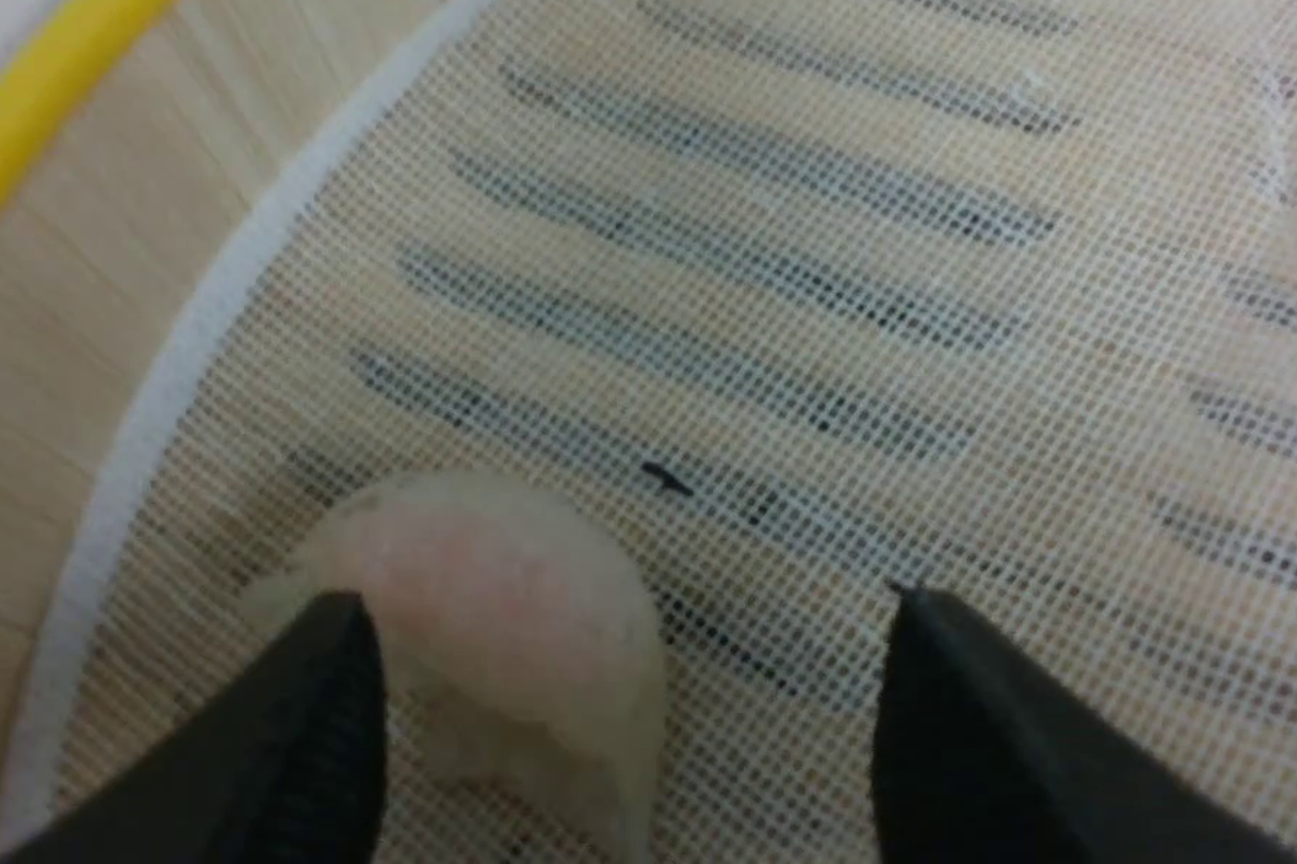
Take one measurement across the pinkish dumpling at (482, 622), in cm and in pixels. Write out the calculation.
Real size ≈ 4.2 cm
Endpoints: (338, 504), (658, 767)
Size in pixels = √((658 - 338)² + (767 - 504)²) = 414 px
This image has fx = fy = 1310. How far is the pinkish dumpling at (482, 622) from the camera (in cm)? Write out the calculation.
Distance = focal length × real size / size in pixels = 1310 × 4.2 / 414 = 13.3 cm
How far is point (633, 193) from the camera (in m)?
0.154
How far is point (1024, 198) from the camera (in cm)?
15.1
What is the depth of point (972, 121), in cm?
15.4
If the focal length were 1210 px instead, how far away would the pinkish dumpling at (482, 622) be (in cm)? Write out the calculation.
Distance = focal length × real size / size in pixels = 1210 × 4.2 / 414 = 12.3 cm
